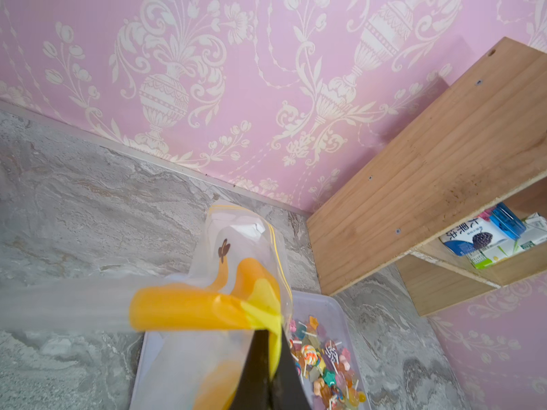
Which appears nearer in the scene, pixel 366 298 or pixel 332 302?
pixel 332 302

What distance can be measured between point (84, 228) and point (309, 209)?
20.22 inches

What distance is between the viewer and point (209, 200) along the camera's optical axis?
1.586 ft

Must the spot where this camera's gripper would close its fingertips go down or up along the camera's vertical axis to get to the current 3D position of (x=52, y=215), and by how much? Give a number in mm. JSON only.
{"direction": "up", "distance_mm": 36}

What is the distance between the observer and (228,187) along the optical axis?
0.541m

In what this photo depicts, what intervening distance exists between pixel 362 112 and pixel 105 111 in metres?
0.496

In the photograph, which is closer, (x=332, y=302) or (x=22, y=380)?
(x=22, y=380)

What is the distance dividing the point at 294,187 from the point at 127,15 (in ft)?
1.465

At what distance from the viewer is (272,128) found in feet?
1.573

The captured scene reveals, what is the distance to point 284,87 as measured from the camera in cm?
42.2

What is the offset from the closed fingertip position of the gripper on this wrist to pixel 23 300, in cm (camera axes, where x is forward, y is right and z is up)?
(15.2, -27.3, -4.8)

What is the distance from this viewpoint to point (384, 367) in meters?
0.495

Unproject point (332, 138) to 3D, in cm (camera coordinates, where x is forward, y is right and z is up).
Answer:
(51.6, 13.2, 14.0)

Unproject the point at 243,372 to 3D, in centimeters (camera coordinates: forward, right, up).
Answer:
(6.8, -0.9, -4.6)

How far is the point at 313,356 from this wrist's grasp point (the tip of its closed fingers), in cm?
34.6

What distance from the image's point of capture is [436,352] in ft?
2.078

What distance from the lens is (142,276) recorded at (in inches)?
12.93

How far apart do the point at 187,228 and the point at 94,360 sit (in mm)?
207

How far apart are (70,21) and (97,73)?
6.6 centimetres

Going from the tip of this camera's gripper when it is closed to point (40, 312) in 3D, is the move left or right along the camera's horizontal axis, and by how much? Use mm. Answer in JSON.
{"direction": "left", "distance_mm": 256}

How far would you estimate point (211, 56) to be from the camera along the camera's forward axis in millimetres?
371

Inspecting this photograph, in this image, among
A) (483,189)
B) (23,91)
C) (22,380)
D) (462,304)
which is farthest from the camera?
(462,304)

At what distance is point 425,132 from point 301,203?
0.334 m

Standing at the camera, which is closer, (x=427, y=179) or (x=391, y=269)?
(x=427, y=179)

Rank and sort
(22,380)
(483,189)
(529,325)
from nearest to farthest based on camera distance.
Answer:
(22,380) < (483,189) < (529,325)

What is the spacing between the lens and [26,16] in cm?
30.6

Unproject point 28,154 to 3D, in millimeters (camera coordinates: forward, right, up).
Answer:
(333, -363, 71)
